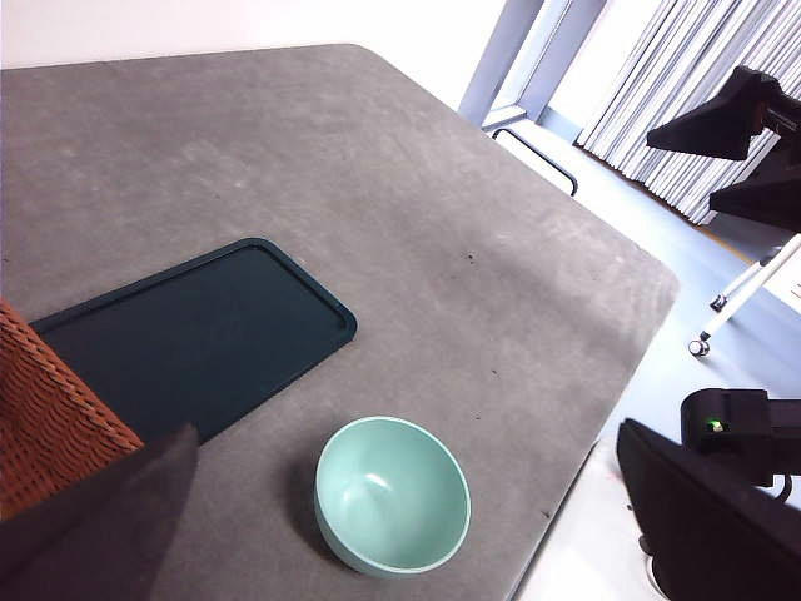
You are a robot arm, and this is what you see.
In the approach direction, what's the distance between the fingertips and the bowl at (391, 497)?
[A] 277 mm [B] 479 mm [C] 160 mm
Answer: [A] 277 mm
What is the two-direction offset between the gripper axis and the bowl at (391, 497)?
[A] left by 17 mm, down by 244 mm [B] left by 17 mm, up by 244 mm
Answer: [A] left by 17 mm, down by 244 mm
